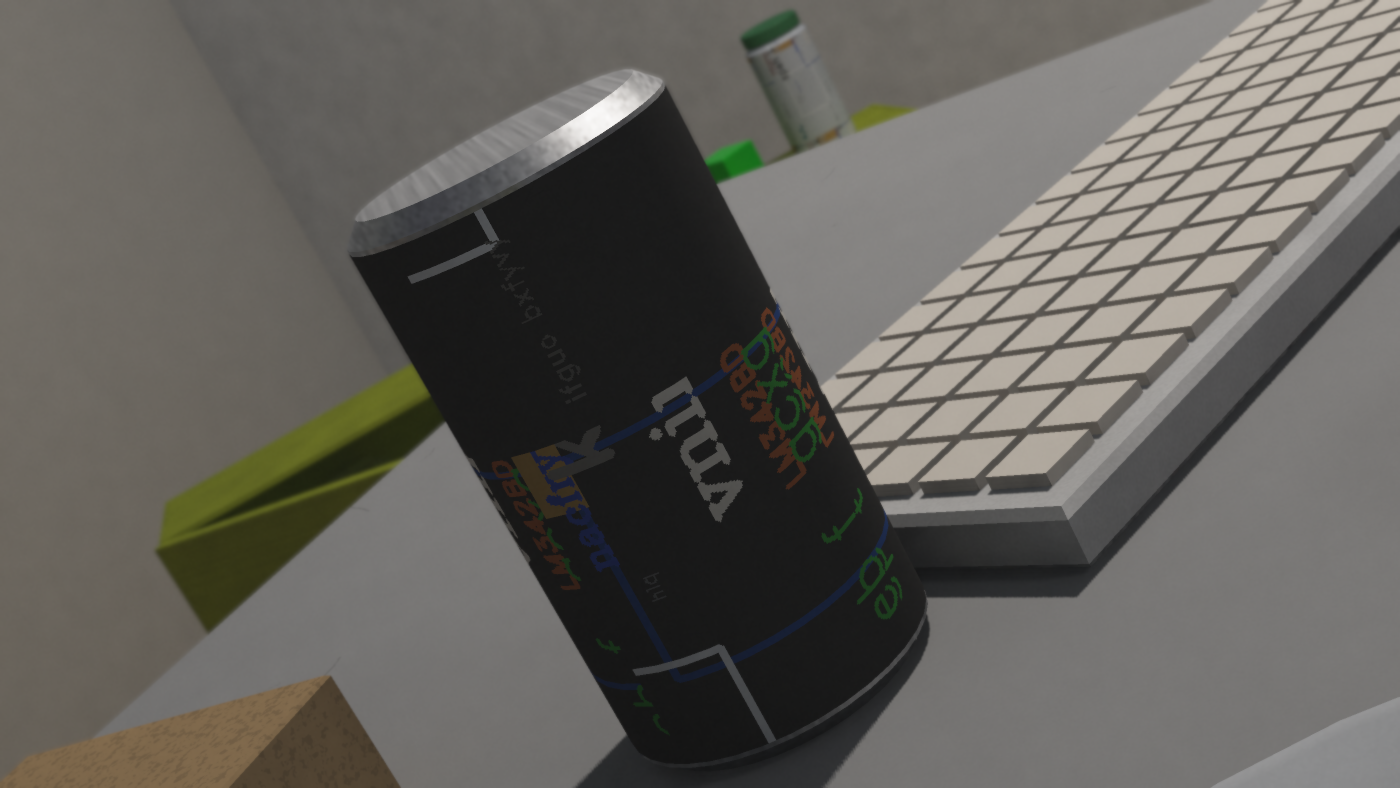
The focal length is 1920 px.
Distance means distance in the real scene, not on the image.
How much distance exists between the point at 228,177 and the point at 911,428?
361.9 centimetres

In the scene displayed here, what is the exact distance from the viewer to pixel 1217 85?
563 millimetres

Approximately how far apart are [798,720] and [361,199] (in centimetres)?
363.2

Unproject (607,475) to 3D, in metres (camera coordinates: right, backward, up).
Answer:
(-0.016, -0.338, -0.014)

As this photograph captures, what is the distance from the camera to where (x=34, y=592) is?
3.328 meters

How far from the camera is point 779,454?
1.136 ft

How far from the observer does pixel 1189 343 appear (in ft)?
1.327

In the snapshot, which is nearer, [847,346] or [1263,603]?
[1263,603]

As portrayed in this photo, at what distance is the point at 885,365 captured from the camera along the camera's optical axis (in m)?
0.480

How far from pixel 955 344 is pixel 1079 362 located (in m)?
0.057

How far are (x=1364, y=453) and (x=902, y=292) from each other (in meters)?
0.246

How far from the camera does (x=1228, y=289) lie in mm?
418

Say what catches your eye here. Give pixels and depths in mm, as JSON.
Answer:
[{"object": "keyboard", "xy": [1135, 298], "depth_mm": 436}]

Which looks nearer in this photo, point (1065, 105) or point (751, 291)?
point (751, 291)

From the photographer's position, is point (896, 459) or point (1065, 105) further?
point (1065, 105)

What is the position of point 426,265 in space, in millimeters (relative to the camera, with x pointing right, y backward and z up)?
(-47, -330, 22)

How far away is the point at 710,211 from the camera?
0.345 meters

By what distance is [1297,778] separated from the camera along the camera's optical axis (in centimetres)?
23.9
